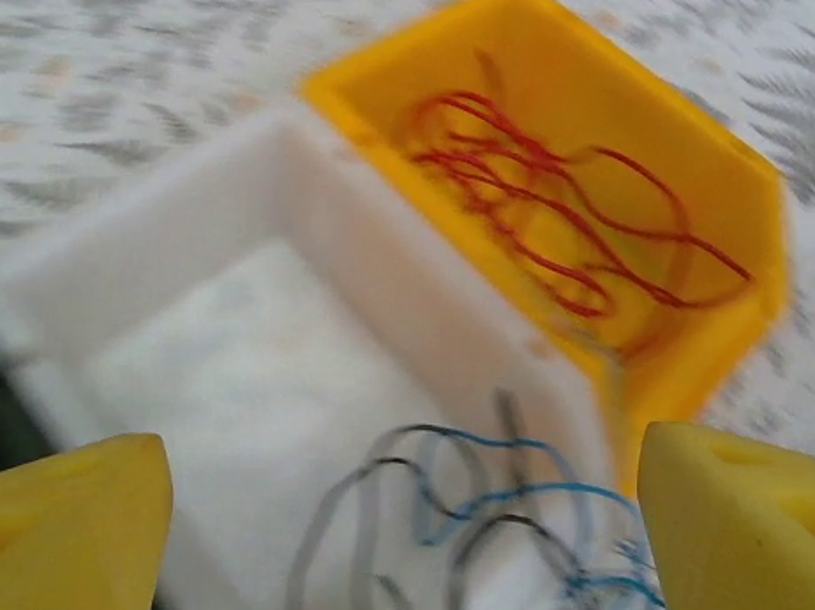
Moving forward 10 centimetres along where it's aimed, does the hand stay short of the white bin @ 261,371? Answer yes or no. yes
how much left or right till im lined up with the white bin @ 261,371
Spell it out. left by five centimetres
